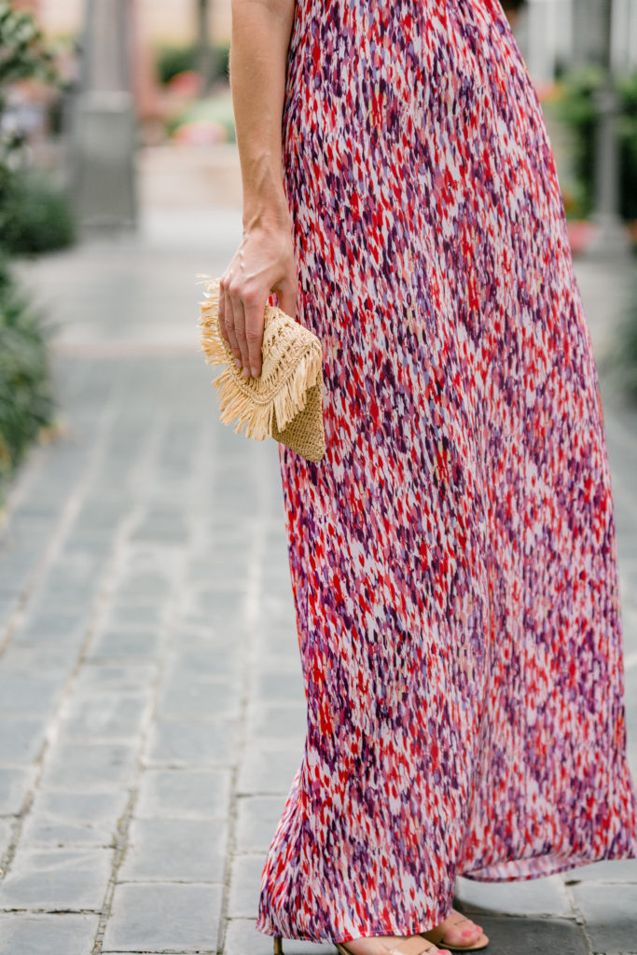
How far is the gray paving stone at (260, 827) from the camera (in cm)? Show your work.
Edge pixels: (259, 795), (259, 852)
Physical size ~ 11.7 cm
Size in the image = 852 - 795 = 57 px
Focal length ~ 2280 px
Distance from the camera = focal length * physical size / size in the image = 2280 * 11.7 / 57 = 468.0 cm
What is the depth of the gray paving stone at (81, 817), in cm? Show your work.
Edge pixels: (29, 816), (121, 814)
Physical size ~ 19.1 cm
Size in the image = sqrt((121 - 29)**2 + (816 - 814)**2) = 92 px
Distance from the camera = focal length * physical size / size in the image = 2280 * 19.1 / 92 = 473.3 cm
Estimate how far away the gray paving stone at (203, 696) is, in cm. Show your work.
Edge pixels: (162, 698), (238, 700)
Physical size ~ 19.4 cm
Size in the image = sqrt((238 - 162)**2 + (700 - 698)**2) = 76 px
Distance from the camera = focal length * physical size / size in the image = 2280 * 19.4 / 76 = 582.0 cm
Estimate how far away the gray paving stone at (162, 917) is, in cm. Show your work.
Edge pixels: (110, 919), (219, 923)
Physical size ~ 19.5 cm
Size in the image = sqrt((219 - 110)**2 + (923 - 919)**2) = 109 px
Distance from the camera = focal length * physical size / size in the image = 2280 * 19.5 / 109 = 407.9 cm
